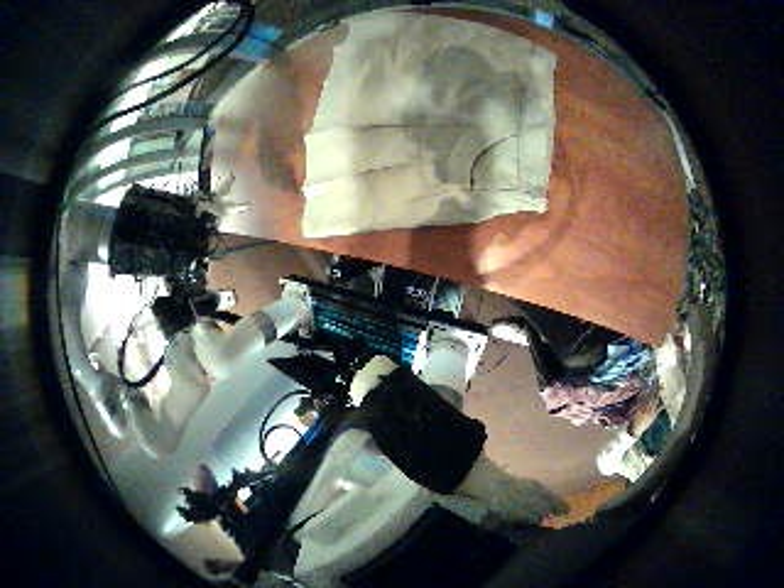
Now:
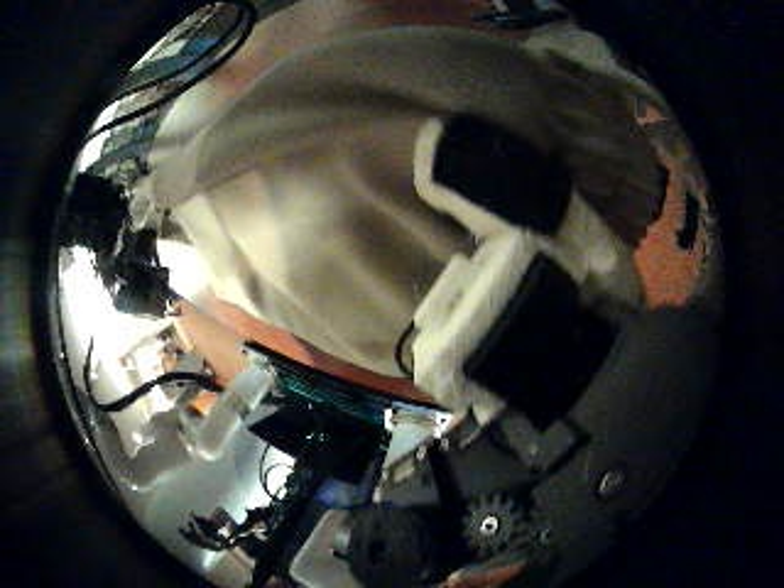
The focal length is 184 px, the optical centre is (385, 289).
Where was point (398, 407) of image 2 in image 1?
[434, 328]
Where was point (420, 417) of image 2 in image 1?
[455, 341]
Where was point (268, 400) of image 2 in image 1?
[294, 339]
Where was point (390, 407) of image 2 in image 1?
[426, 329]
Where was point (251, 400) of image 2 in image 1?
[279, 324]
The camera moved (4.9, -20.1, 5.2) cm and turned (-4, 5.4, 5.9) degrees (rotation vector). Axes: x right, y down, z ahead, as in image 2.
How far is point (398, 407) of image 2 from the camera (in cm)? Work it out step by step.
Same point in image 1: (434, 328)
Lens distortion: too large to triangulate
Depth by eye: about 34.9 cm
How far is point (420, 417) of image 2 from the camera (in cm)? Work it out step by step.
Same point in image 1: (455, 341)
Lens distortion: too large to triangulate
Depth by eye: about 33.8 cm
